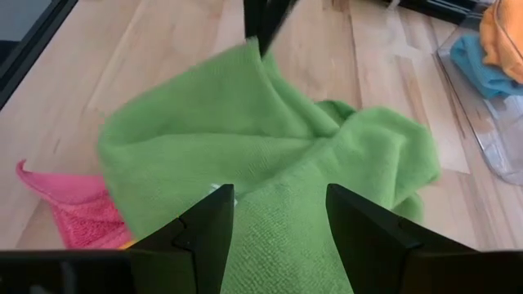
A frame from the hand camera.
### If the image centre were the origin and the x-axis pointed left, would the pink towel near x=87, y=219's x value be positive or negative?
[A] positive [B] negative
A

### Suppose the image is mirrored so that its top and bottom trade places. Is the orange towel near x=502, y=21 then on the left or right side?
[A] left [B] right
B

